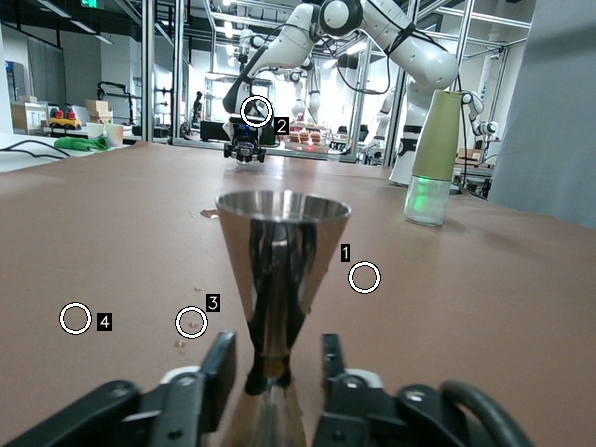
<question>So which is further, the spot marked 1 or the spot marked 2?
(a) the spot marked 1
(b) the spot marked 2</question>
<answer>(b) the spot marked 2</answer>
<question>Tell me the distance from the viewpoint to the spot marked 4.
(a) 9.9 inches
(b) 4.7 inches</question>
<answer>(a) 9.9 inches</answer>
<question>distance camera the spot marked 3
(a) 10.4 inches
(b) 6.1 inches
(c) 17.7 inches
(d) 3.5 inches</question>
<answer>(a) 10.4 inches</answer>
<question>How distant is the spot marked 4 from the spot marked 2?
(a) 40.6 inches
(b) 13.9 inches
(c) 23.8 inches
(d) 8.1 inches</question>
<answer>(a) 40.6 inches</answer>
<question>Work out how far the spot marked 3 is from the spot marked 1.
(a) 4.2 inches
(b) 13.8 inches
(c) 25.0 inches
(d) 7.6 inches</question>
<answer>(d) 7.6 inches</answer>
